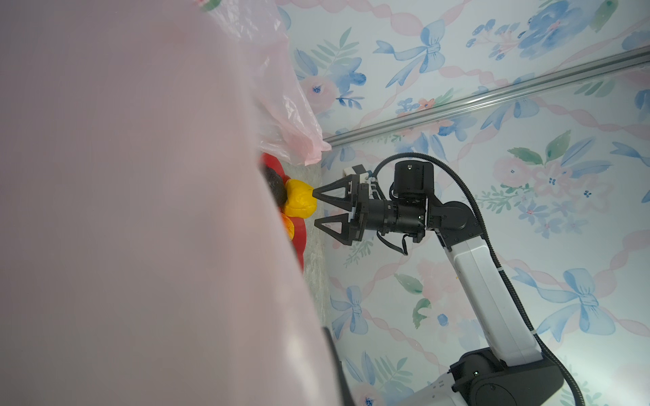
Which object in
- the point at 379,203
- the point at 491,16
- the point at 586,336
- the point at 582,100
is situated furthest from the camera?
the point at 582,100

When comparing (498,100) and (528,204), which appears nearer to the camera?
(528,204)

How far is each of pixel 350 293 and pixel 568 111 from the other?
82.1 cm

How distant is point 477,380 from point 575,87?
2.711 feet

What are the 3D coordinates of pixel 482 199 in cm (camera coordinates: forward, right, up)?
(68.9, 49.5, 2.7)

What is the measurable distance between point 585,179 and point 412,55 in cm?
56.2

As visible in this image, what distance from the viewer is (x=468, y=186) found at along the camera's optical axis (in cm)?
70.9

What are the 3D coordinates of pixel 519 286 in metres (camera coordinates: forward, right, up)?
(0.614, 0.541, -0.196)

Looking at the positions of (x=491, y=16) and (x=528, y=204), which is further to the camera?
(x=528, y=204)

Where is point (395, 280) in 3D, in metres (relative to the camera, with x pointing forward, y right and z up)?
(0.735, 0.246, -0.216)

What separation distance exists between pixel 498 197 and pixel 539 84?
331 mm

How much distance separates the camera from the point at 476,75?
25.44 inches

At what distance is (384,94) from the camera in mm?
684

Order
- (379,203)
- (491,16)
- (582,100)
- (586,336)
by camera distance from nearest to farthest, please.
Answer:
1. (379,203)
2. (491,16)
3. (586,336)
4. (582,100)

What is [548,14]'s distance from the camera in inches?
19.63

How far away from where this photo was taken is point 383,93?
2.230ft

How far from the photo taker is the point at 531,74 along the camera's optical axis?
0.655m

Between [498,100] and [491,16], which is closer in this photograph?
[491,16]

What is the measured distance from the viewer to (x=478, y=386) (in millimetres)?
328

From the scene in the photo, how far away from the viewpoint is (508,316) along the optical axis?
327 mm

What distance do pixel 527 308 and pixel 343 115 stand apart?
733 millimetres

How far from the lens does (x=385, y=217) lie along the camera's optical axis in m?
0.404

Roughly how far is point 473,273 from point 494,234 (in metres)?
0.416
